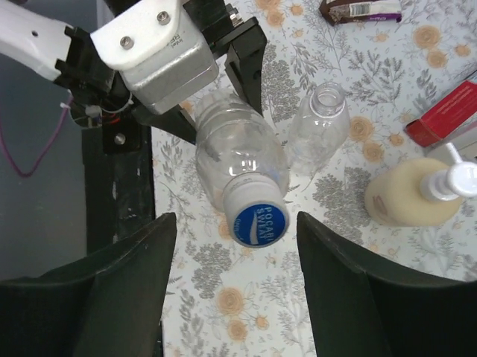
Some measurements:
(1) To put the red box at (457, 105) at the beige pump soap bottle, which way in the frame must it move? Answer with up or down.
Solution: Down.
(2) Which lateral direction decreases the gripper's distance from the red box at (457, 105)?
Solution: Right.
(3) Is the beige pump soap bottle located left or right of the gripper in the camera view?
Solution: Right.
